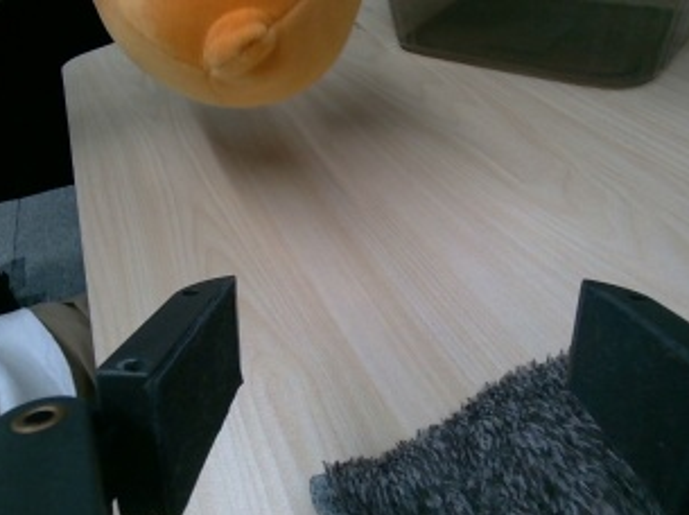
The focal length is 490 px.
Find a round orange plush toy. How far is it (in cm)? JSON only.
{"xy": [238, 53], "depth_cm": 19.7}
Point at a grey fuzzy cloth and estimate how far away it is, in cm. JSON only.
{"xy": [507, 473], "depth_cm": 14.1}
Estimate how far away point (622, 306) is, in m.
0.082
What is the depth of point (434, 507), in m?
0.147
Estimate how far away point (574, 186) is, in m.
0.249
